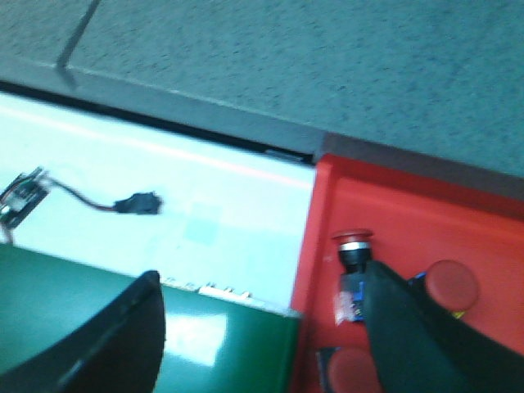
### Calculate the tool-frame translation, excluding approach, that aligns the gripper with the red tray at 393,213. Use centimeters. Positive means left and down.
(-12.7, 9.3)

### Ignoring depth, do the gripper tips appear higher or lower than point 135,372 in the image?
higher

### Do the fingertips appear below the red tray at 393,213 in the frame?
yes

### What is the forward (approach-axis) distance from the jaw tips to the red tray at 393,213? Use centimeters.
26.6

